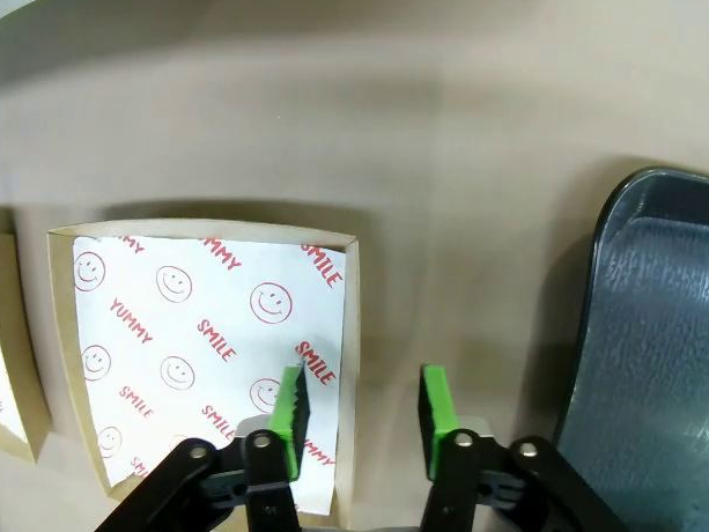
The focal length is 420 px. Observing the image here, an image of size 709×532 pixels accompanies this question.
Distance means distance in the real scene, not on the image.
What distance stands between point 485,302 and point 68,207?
7.76 inches

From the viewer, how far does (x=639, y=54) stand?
13.3 centimetres

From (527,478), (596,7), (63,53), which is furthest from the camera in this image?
(63,53)

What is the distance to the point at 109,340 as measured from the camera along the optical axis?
6.86 inches

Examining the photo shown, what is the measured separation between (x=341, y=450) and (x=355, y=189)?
0.375 feet

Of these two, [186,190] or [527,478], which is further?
[186,190]

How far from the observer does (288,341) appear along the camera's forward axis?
0.562ft

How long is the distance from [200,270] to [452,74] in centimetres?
12.8

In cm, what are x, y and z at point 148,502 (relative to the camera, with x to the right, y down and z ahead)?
(-4.6, 5.3, 7.6)

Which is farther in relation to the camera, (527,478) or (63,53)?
(63,53)

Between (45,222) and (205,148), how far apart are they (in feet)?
0.337

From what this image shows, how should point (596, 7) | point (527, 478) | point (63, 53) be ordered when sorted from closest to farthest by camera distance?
point (527, 478) → point (596, 7) → point (63, 53)

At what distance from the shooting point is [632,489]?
167 millimetres

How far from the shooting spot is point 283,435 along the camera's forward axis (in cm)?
10.8

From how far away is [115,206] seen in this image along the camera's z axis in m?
0.169

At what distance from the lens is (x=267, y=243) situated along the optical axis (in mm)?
162

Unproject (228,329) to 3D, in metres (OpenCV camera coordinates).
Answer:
(-0.054, 0.027, 0.174)

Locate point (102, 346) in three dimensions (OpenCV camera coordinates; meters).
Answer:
(-0.120, 0.038, 0.173)

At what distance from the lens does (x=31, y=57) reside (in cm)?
15.8

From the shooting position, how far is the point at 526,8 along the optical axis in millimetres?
136

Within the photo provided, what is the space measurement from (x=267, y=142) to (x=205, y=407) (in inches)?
4.89

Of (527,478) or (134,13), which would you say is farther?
(134,13)

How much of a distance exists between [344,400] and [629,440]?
0.464 feet
